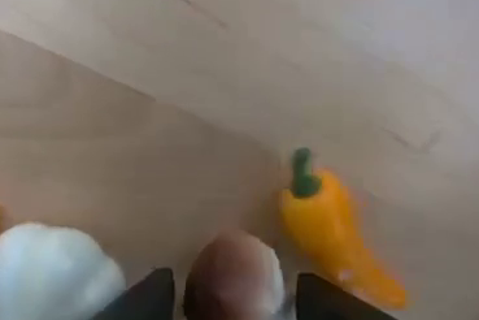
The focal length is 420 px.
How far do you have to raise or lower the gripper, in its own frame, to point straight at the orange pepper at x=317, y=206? Up: 2.6 centimeters
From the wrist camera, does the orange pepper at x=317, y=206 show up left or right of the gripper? Right
